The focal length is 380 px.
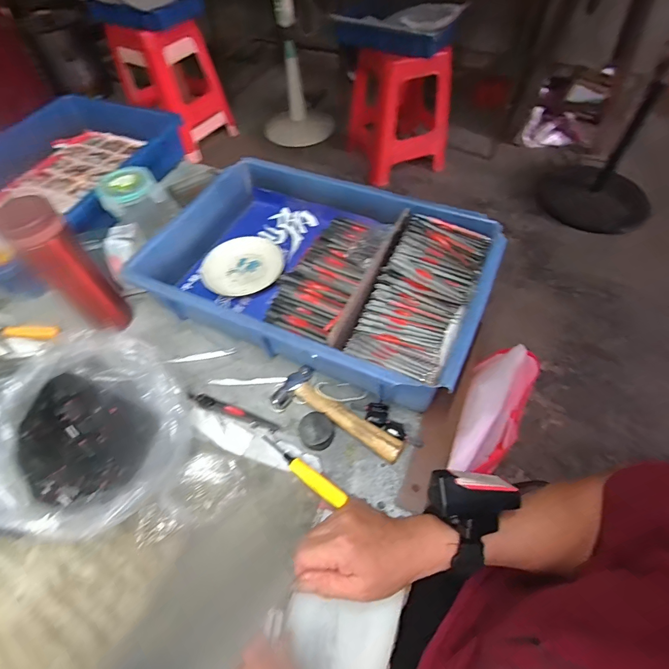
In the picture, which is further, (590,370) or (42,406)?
(590,370)

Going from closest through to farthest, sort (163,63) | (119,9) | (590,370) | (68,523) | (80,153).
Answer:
(68,523) → (80,153) → (590,370) → (119,9) → (163,63)

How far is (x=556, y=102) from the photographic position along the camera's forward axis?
2187mm

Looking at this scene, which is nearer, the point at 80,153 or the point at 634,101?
the point at 80,153

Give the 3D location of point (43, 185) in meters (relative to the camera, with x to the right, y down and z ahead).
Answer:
(-0.544, -0.280, 0.721)

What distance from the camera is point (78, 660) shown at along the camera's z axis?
0.331 metres

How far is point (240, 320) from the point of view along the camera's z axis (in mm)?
444

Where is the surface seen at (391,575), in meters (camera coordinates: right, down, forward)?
(0.045, 0.193, 0.307)

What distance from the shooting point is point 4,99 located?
6.507ft

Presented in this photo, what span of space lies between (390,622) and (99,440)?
1.123 feet

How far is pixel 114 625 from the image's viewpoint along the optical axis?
34.4cm

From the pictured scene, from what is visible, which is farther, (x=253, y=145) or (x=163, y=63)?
(x=253, y=145)

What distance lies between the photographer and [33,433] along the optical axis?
0.375 meters

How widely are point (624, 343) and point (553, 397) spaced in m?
0.303

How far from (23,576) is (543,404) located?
1.176 m

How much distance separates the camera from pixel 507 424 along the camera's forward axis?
0.878 m

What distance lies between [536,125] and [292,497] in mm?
2365

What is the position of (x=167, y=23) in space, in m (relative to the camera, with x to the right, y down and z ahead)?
(-0.714, -1.329, 1.643)

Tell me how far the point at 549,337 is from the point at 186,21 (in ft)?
6.525

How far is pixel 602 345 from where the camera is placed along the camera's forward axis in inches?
48.75

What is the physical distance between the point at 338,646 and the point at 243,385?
27.8 centimetres

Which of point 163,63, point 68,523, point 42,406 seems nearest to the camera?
point 68,523

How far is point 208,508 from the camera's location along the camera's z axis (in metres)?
0.388
